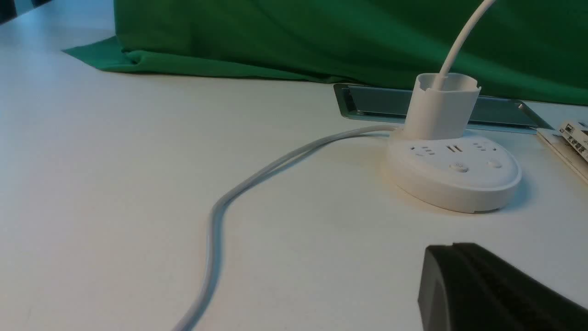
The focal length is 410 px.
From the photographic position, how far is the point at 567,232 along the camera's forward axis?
0.386 metres

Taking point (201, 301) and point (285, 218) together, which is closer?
point (201, 301)

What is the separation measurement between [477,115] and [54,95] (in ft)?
1.831

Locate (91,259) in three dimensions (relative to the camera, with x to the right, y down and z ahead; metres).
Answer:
(-0.151, 0.066, 0.308)

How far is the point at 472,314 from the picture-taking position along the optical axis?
0.087m

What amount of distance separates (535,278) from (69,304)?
345 millimetres

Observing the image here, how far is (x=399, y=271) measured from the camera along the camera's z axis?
32.6cm

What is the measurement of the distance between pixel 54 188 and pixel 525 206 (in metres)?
0.445

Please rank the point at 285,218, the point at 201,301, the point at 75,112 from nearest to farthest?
the point at 201,301, the point at 285,218, the point at 75,112

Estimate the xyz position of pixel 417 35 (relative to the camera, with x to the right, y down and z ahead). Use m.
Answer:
(0.181, -0.202, 0.620)

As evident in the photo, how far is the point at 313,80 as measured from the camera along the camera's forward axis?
633mm

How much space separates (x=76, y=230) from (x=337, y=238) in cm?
21.0

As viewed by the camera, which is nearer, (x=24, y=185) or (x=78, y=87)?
(x=24, y=185)

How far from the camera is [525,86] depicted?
2.083 feet

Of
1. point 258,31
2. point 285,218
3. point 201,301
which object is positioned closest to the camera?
point 201,301

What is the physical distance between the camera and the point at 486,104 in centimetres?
61.7

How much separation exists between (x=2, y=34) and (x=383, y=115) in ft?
2.035

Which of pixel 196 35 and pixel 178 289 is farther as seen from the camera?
pixel 196 35

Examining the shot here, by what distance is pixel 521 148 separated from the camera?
51.6cm

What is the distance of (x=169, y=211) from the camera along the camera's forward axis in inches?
14.21

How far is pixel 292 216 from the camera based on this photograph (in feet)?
1.214

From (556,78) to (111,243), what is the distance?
0.656 m

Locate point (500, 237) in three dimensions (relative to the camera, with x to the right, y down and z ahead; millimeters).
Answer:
(182, 60, 371)
